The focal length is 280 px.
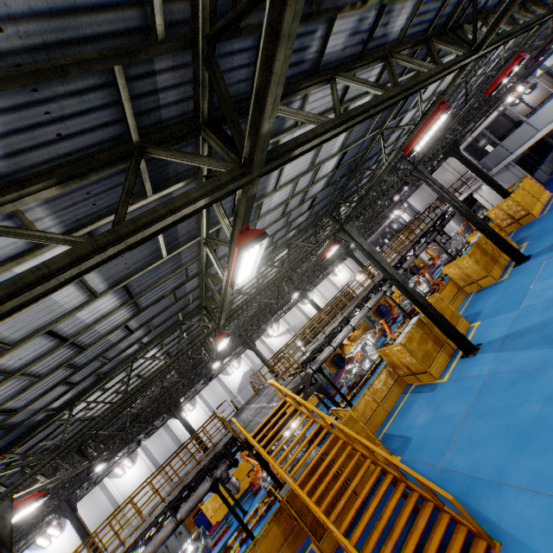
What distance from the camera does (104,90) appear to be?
2.69m

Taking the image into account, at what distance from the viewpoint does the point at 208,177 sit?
446 cm

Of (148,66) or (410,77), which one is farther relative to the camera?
(410,77)

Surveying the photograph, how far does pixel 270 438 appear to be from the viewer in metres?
11.3

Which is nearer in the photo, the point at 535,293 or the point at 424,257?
the point at 535,293

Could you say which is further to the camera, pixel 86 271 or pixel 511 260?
pixel 511 260

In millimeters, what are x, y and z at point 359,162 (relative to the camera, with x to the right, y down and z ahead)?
(3262, -4526, 10930)

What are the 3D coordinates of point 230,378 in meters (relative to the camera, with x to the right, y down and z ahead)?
(-6.33, 14.03, 37.88)

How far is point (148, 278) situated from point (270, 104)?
4.72 metres

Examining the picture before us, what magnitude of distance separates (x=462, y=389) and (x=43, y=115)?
541 inches

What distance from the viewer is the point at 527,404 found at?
26.3ft

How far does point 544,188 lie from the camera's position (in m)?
23.6

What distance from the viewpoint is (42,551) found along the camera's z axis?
27.3 m

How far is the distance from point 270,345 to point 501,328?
3178cm

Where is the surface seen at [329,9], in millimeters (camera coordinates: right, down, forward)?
(741, -3715, 3854)

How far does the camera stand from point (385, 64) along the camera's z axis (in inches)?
230

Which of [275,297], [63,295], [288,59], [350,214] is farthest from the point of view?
[275,297]

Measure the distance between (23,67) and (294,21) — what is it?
7.01 ft

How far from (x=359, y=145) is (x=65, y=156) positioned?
9.11m

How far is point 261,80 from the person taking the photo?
260cm

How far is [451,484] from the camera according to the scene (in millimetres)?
7820

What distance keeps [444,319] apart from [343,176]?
25.7 ft

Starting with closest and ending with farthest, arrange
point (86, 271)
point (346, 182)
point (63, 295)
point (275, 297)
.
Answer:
1. point (86, 271)
2. point (63, 295)
3. point (346, 182)
4. point (275, 297)
